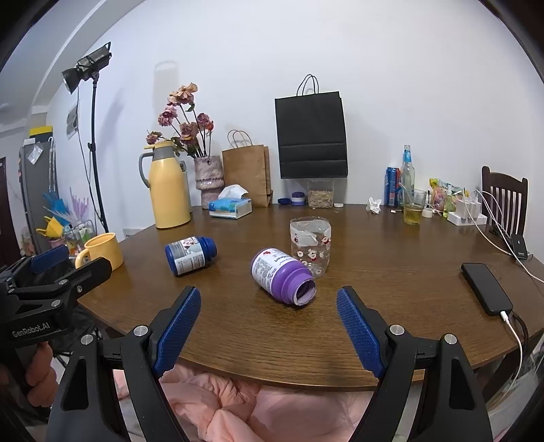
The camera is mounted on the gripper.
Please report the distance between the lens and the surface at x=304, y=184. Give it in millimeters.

887

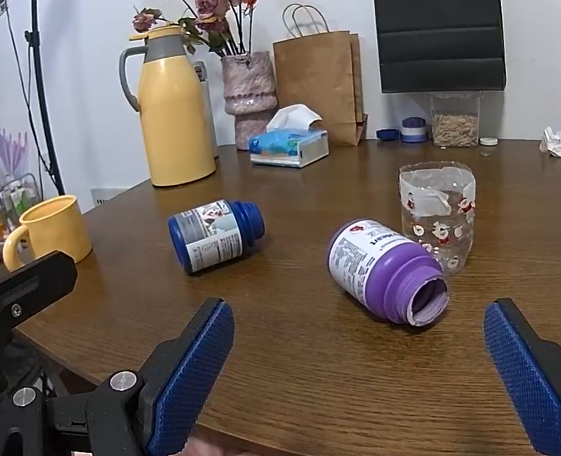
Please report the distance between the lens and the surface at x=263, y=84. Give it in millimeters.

878

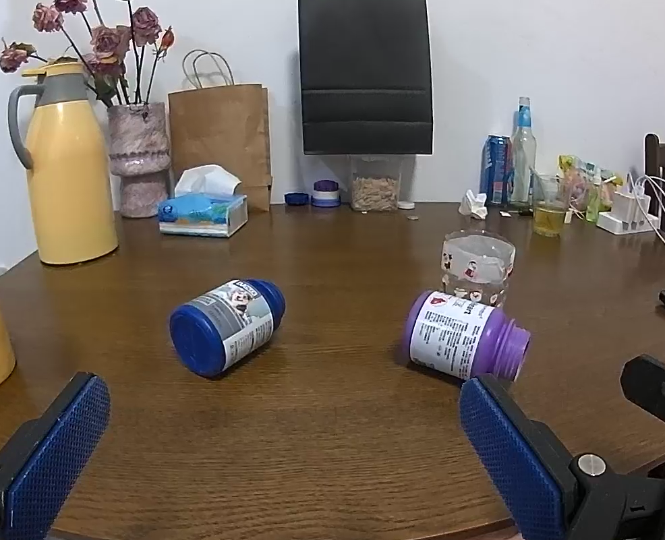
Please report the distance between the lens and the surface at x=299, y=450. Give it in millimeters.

259

